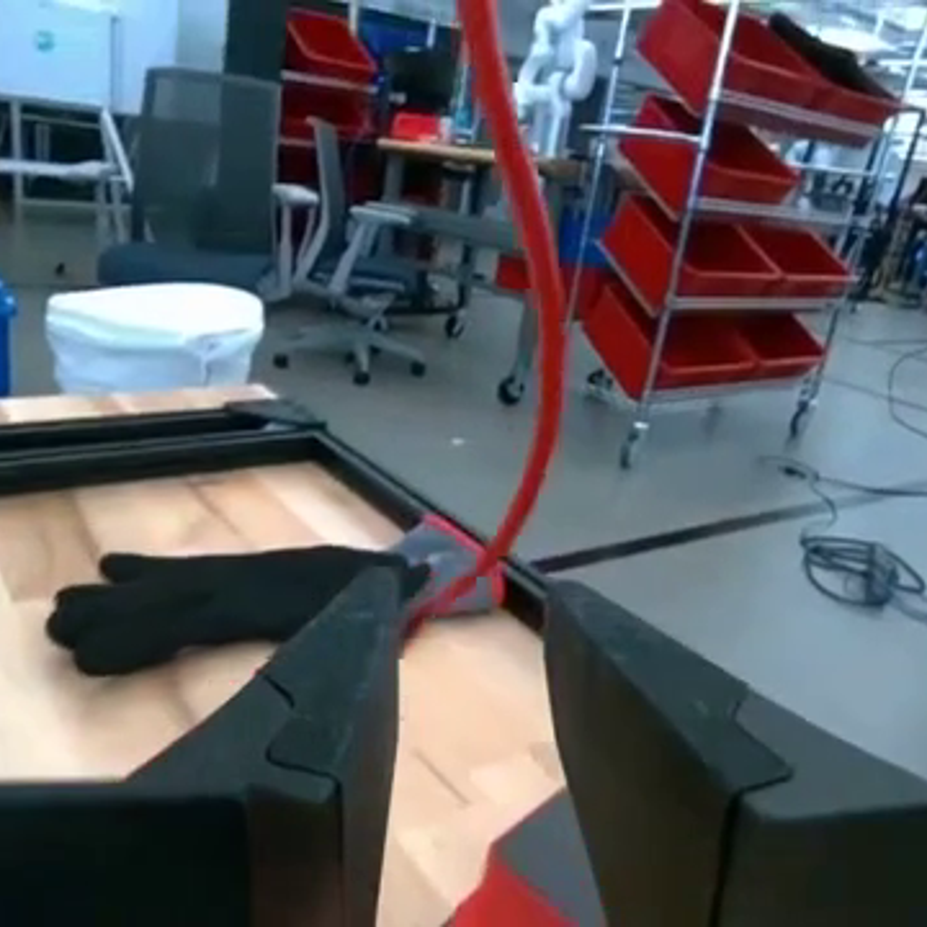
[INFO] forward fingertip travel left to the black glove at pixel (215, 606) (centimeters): 24.6
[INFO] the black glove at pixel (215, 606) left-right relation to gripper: left
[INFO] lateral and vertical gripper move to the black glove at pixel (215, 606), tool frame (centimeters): left: 9.7, down: 14.2
